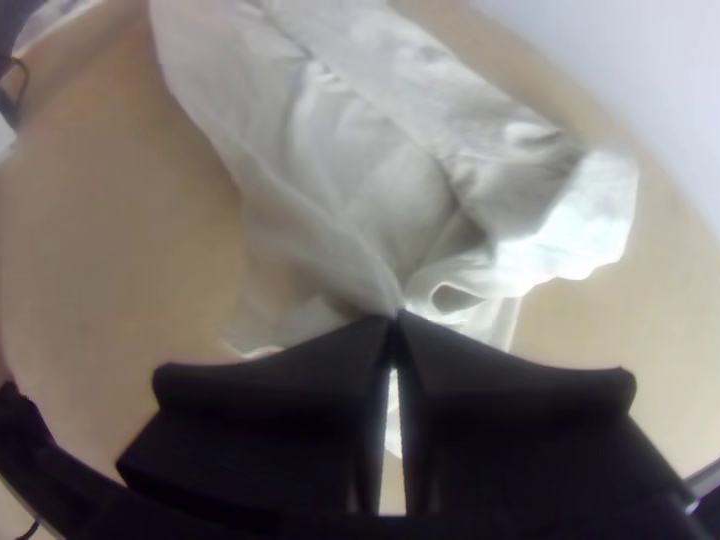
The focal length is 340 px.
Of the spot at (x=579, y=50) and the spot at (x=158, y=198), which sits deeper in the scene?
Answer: spot at (x=579, y=50)
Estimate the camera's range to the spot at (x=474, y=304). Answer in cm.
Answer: 21.4
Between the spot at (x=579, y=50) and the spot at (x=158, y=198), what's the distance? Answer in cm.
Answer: 60.9
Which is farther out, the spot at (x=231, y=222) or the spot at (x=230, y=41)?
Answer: spot at (x=230, y=41)
